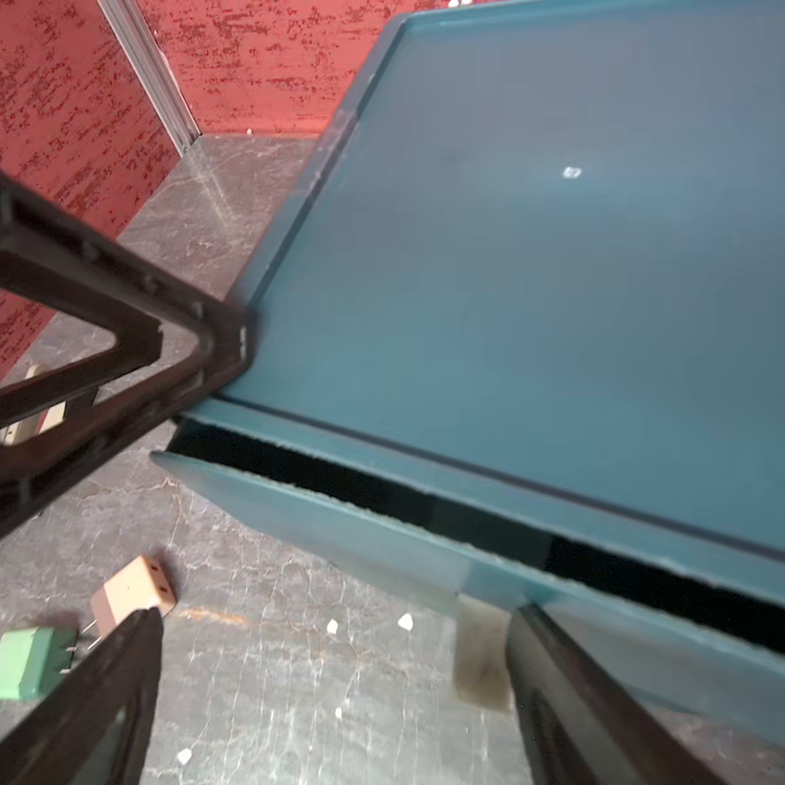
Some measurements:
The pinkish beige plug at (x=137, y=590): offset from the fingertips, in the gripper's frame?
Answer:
13.7 cm left, 17.3 cm down and 15.5 cm forward.
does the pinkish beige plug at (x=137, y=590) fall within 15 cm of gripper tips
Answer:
No.
